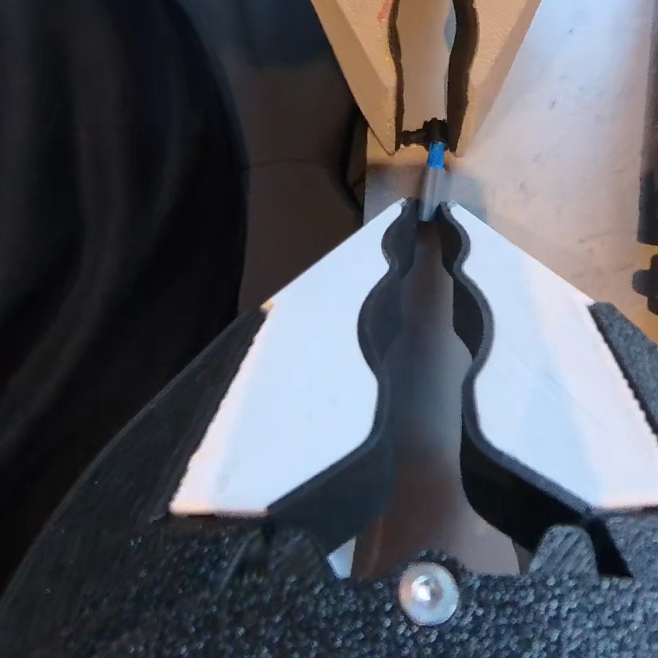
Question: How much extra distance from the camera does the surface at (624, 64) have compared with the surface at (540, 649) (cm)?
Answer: 8.6

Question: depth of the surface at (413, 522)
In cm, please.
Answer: 15.1

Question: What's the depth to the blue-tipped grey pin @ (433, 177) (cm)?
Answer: 14.1

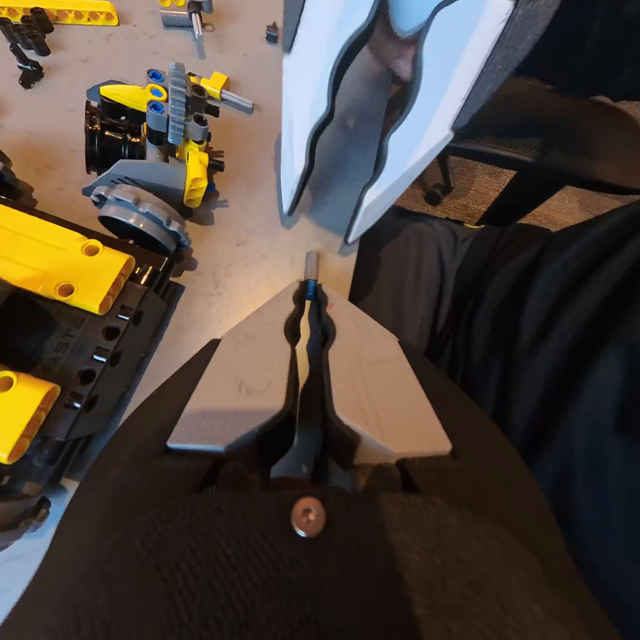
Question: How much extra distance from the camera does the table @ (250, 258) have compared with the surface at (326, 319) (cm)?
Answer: 4.6

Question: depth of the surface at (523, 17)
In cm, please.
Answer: 10.1

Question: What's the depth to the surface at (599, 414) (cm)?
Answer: 14.4

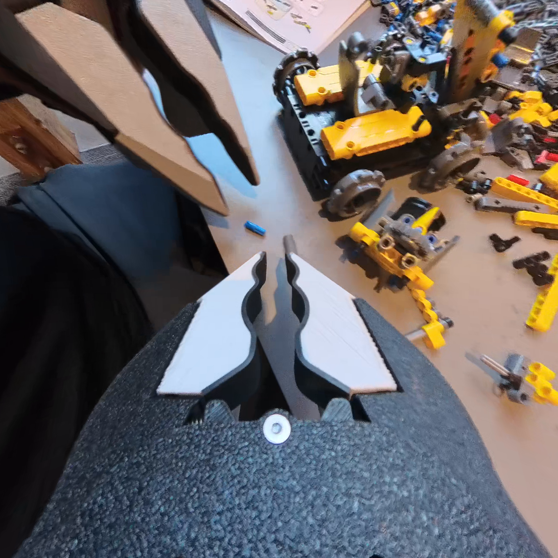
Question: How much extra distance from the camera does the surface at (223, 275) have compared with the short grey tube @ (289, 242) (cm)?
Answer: 12.8

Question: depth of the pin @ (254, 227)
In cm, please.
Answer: 16.8

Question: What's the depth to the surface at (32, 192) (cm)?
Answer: 28.8

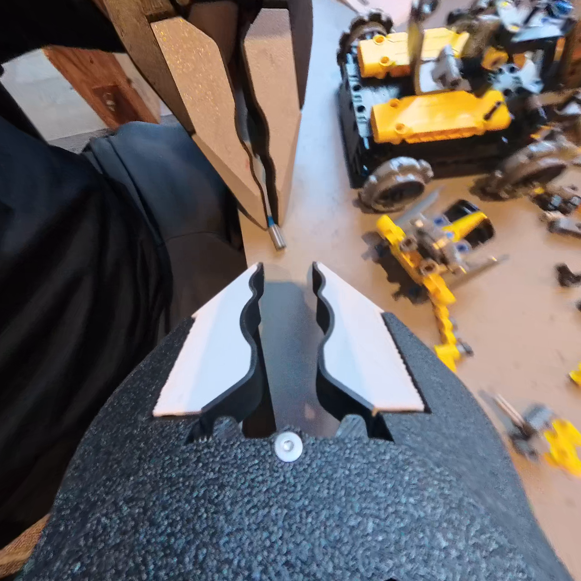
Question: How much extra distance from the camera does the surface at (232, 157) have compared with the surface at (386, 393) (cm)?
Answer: 6.5

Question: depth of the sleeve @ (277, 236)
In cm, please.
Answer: 16.1

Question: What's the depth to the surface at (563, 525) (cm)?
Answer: 12.7

